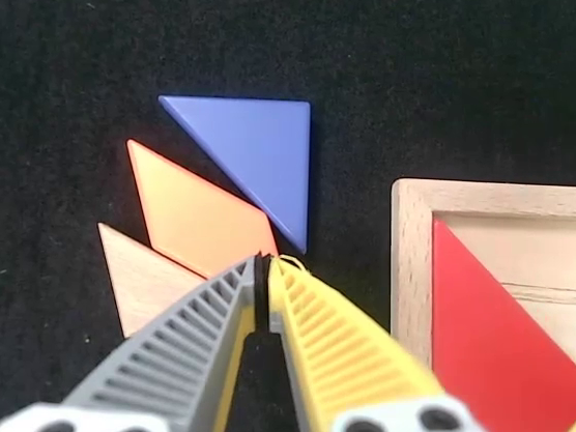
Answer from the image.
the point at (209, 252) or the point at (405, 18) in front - The point at (209, 252).
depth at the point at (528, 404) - 13.5 cm.
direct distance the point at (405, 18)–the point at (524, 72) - 4.5 cm.
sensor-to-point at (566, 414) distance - 13.6 cm.
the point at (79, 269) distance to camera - 14.4 cm.
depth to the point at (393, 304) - 14.4 cm.
